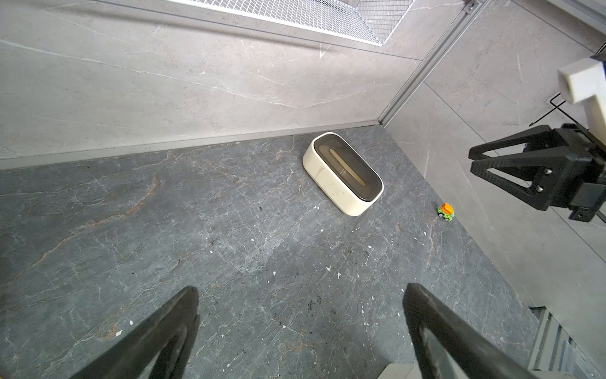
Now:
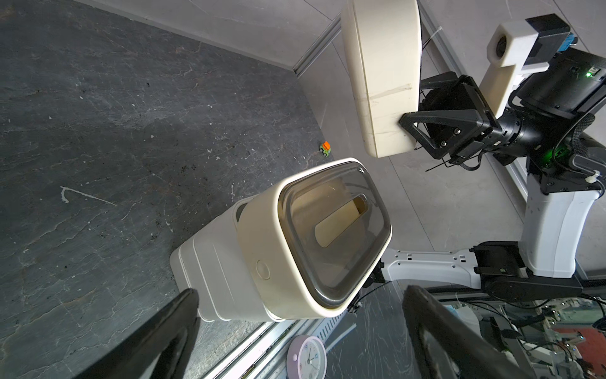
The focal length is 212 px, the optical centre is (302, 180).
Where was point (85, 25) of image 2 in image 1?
[205, 168]
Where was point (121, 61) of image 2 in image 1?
[235, 192]
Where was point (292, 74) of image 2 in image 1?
[379, 127]
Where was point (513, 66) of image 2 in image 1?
moved
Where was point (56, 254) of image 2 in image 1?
out of view
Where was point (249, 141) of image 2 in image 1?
[364, 235]
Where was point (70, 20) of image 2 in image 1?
[194, 168]
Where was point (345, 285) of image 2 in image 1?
moved
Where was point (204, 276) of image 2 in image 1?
out of view
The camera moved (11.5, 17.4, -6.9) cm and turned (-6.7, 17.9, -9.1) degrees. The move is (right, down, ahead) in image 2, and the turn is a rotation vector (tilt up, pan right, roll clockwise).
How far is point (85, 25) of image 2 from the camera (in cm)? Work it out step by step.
Match in image 1: (205, 168)
Lens distortion: small, but non-square pixels can throw off triangulation
Estimated depth ≈ 41.4 cm
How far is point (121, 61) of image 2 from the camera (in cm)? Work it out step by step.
Match in image 1: (235, 192)
Lens distortion: small, but non-square pixels can throw off triangulation
Estimated depth ≈ 43.6 cm
